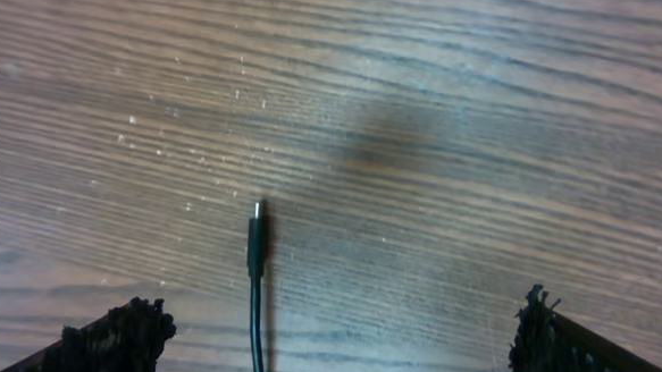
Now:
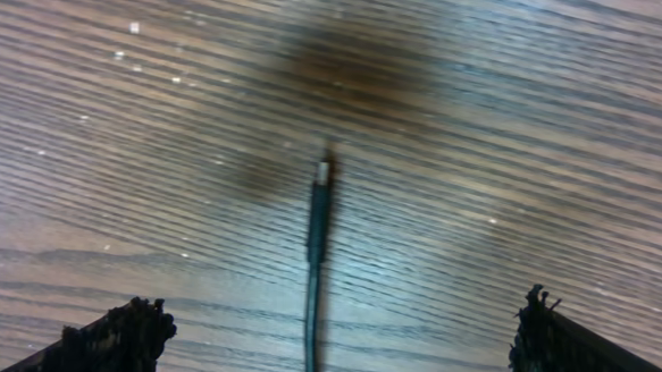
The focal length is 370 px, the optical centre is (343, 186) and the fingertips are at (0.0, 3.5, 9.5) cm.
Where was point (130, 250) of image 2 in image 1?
[121, 281]
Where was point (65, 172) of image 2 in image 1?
[76, 223]
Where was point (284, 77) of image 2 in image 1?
[230, 146]
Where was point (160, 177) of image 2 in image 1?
[145, 222]
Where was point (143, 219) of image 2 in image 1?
[132, 256]
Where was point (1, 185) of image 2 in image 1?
[29, 236]
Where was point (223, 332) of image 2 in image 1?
[192, 349]
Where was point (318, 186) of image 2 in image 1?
[254, 220]
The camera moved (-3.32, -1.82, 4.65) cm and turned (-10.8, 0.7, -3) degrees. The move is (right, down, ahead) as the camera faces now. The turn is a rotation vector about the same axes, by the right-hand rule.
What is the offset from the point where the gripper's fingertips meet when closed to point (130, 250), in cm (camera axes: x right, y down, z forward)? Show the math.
In image 1: (121, 281)
Lens distortion: small
Corrected for the turn = (121, 281) rotated by (10.8, -0.7, 3) degrees = (118, 198)
Disparity in y = 198 - 250 = -52 px
Pixels from centre = 198 - 186 = 12 px
Depth = (focal length * move down - pixels from centre * move ahead) / disparity = (370 * (-1.82) - 12 * 4.65) / (-52) = (-673.4 - 55.8) / (-52) = -729.2 / (-52) = 14.0 cm
Right of the camera = (x - centre x) * depth / focal length = (130 - 343) * 14.0 / 370 = -8.1 cm
Down from the camera = (y - centre y) * depth / focal length = (250 - 186) * 14.0 / 370 = 2.4 cm
Offset = (right, down, depth) - fingertips = (-8.1, 2.4, 14.0) - (0.0, 3.5, 9.5) = (-8.1, -1.1, 4.5) cm
Would the fingertips close on that exact spot? no
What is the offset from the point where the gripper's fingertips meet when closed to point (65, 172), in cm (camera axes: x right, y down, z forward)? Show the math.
In image 1: (76, 223)
Lens distortion: small
Corrected for the turn = (76, 223) rotated by (10.8, -0.7, 3) degrees = (69, 139)
Disparity in y = 139 - 172 = -33 px
Pixels from centre = 139 - 186 = -47 px
Depth = (focal length * move down - pixels from centre * move ahead) / disparity = (370 * (-1.82) - (-47) * 4.65) / (-33) = (-673.4 - (-218.55)) / (-33) = -454.85 / (-33) = 13.8 cm
Right of the camera = (x - centre x) * depth / focal length = (65 - 343) * 13.8 / 370 = -10.4 cm
Down from the camera = (y - centre y) * depth / focal length = (172 - 186) * 13.8 / 370 = -0.5 cm
Offset = (right, down, depth) - fingertips = (-10.4, -0.5, 13.8) - (0.0, 3.5, 9.5) = (-10.4, -4.0, 4.3) cm
Would the fingertips close on that exact spot? no
